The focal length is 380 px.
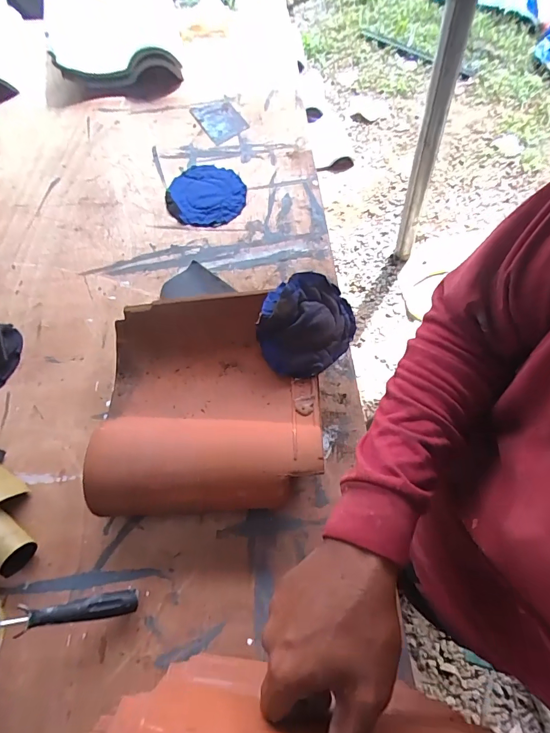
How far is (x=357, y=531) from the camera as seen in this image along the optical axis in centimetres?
25.7

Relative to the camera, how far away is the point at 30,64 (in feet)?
3.232

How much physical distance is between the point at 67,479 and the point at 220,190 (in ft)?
2.035

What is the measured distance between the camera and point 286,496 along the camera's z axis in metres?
0.502

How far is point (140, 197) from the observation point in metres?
0.824

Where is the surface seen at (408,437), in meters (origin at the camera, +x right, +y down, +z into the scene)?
(0.099, 0.054, 0.285)

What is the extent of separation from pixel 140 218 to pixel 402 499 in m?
0.756

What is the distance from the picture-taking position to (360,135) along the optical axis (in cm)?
198.1

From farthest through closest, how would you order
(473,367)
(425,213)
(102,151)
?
(425,213) > (102,151) > (473,367)

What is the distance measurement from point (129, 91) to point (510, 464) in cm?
113.8

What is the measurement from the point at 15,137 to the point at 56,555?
965 millimetres

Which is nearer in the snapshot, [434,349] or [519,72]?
[434,349]

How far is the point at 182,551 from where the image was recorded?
537mm

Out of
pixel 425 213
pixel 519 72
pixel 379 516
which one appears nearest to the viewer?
pixel 379 516

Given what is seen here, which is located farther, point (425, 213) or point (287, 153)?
point (425, 213)

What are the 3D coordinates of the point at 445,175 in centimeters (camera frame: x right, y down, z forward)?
(81.3, -91.1, 183.0)

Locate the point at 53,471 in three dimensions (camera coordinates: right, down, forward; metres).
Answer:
(-0.343, 0.164, 0.593)

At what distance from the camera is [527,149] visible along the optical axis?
1.878m

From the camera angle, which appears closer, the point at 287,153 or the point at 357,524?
the point at 357,524

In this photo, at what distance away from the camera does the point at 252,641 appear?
1.594ft

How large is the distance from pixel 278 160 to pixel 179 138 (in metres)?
0.244

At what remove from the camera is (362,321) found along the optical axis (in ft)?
5.100

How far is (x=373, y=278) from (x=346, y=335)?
112.3 centimetres
